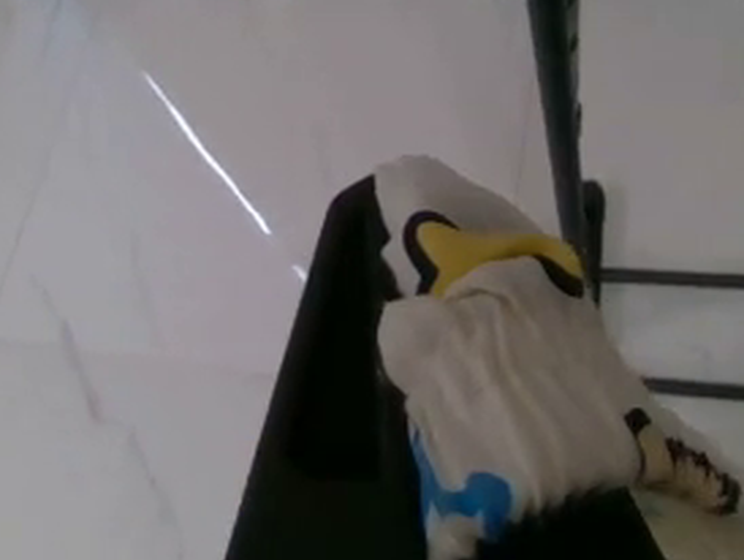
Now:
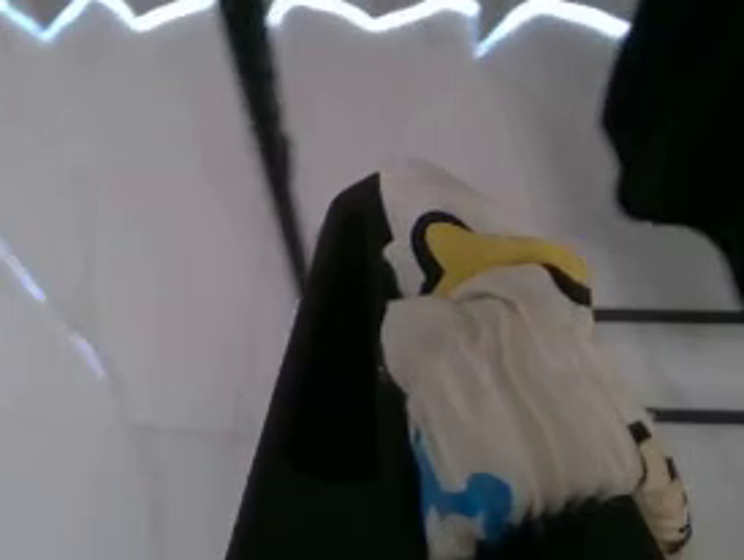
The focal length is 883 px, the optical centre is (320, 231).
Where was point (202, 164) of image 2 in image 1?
[447, 110]
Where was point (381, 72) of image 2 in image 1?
[653, 2]
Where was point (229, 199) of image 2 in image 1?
[477, 148]
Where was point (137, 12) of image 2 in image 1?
out of view
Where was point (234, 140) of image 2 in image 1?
[482, 83]
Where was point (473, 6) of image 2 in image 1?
out of view
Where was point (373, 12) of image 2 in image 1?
out of view
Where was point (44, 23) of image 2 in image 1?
out of view
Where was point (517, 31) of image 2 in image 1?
out of view
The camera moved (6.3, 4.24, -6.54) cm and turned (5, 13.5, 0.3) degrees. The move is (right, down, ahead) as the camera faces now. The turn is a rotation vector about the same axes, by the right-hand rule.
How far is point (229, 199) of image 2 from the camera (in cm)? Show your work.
Same point in image 1: (477, 148)
Lens distortion: small
Corrected for the turn = (477, 148) rotated by (-5, -13.5, -0.3) degrees = (267, 226)
Disparity in x = 267 - 229 = 38 px
Pixels from centre = 267 - 320 = -53 px
Depth = (focal length * move right - pixels from centre * move ahead) / disparity = (883 * 6.3 - (-53) * (-6.54)) / 38 = (5562.9 - 346.62) / 38 = 5216.28 / 38 = 137.3 cm
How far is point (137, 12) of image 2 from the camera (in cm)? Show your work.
Same point in image 1: out of view, so can't triangulate
Depth: about 153.7 cm
